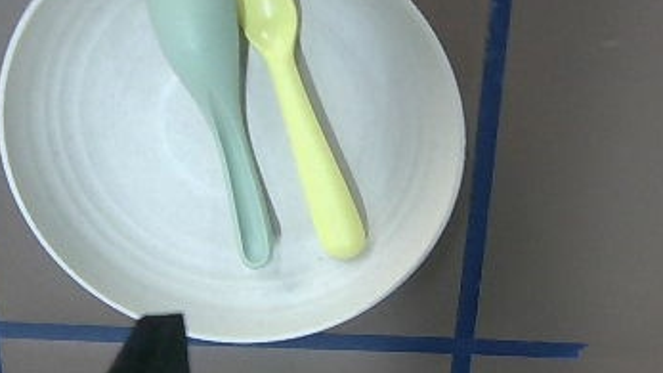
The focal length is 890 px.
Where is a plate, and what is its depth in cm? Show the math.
Location: (109, 153)
Opposite edges: (9, 49), (453, 202)
Size in pixels = √((453 − 9)² + (202 − 49)²) = 470 px
Real size ≈ 19.8 cm
Depth = focal length × real size / size in pixels = 890 × 19.8 / 470 = 37.5 cm
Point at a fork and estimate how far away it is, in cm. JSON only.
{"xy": [266, 0], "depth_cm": 37.4}
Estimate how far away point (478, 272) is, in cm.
44.4
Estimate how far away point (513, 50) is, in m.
0.40
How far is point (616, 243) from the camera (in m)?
0.44
